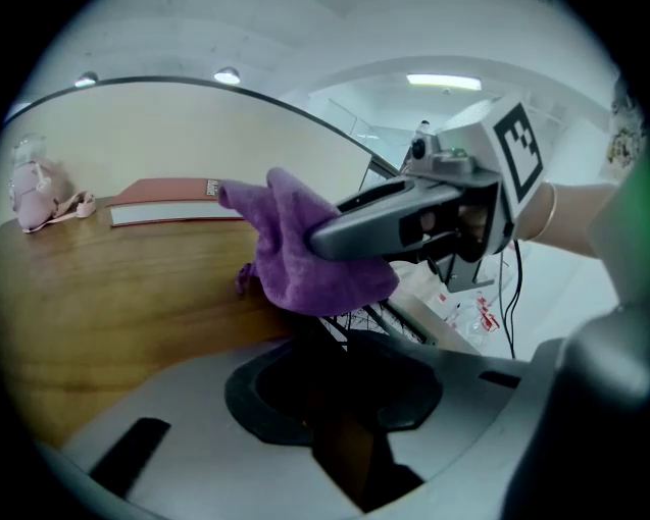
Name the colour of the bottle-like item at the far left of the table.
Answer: Pink
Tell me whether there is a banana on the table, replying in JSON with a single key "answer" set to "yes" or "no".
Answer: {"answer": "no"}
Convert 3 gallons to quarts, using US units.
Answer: 12 quarts
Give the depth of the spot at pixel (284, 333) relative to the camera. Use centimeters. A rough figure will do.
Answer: Its depth is about 12 centimeters.
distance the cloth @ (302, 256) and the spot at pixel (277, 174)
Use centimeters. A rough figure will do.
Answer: approx 7 centimeters
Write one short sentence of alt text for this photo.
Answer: A robotic gripper holds a purple cloth beside a wooden table with a book on it.
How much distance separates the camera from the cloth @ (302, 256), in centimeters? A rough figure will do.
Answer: 12 centimeters from the camera.
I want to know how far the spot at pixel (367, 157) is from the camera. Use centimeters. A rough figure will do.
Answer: Roughly 54 centimeters.
